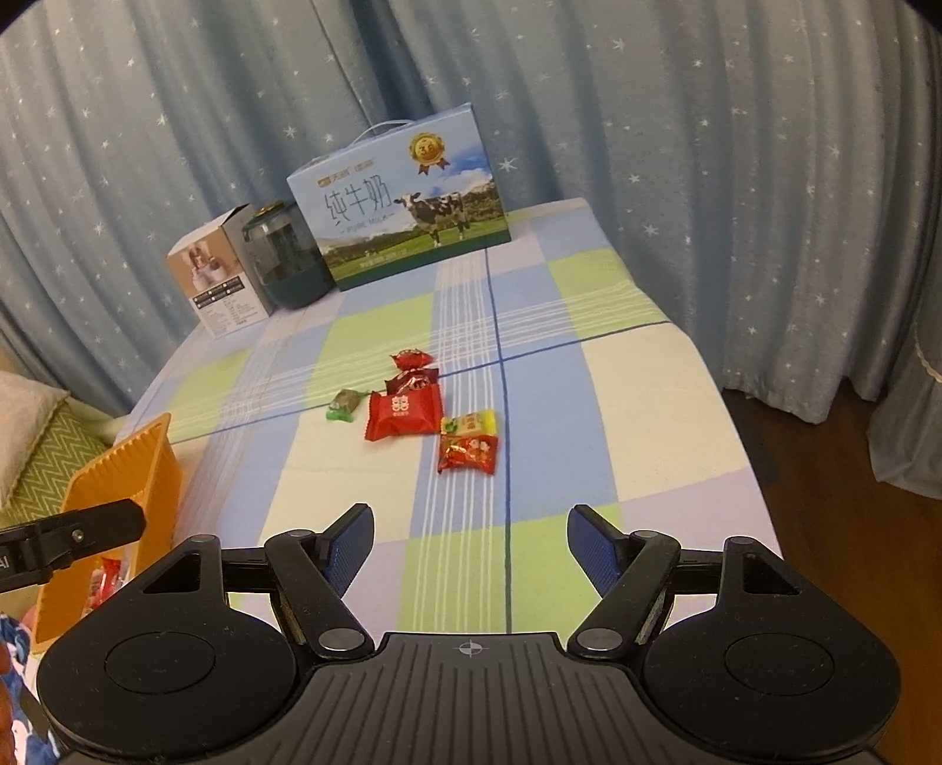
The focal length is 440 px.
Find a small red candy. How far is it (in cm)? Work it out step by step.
Location: (410, 412)
Edge pixels: (369, 416), (441, 407)
Apparent size = √((441 − 369)² + (416 − 407)²) = 73 px
Physical size ≈ 6.4 cm
Depth = focal length × physical size / apparent size = 440 × 6.4 / 73 = 38.6 cm
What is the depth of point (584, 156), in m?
0.671
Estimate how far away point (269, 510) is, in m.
0.366
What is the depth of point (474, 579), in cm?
27.1
